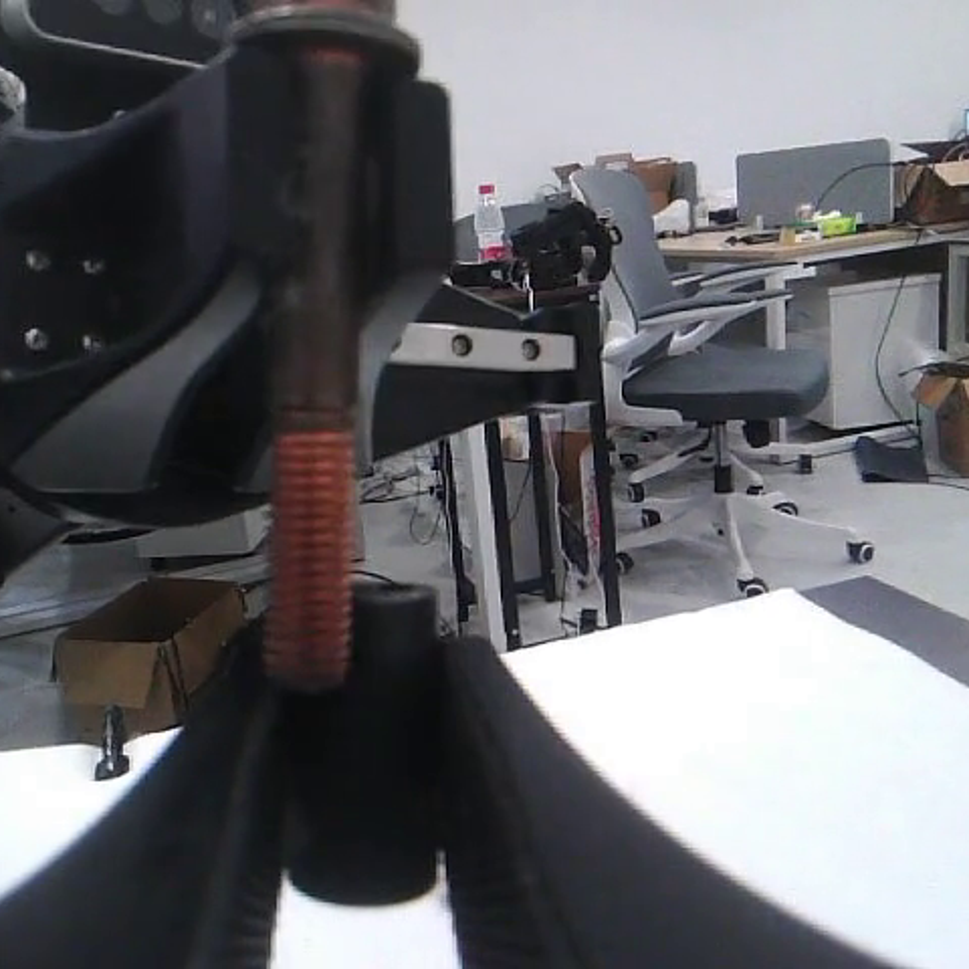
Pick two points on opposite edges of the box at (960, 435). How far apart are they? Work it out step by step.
True size ≈ 31.7 cm
Edge pixels: (960, 368), (960, 475)
Size in pixels = 475 − 368 = 107 px
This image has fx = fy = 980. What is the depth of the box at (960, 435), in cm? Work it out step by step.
Distance = focal length × true size / size in pixels = 980 × 31.7 / 107 = 290.3 cm
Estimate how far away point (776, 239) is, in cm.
319.9
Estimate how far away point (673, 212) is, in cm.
380.6
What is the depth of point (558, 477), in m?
2.457
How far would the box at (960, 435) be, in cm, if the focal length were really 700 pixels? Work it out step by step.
Distance = focal length × true size / size in pixels = 700 × 31.7 / 107 = 207.4 cm
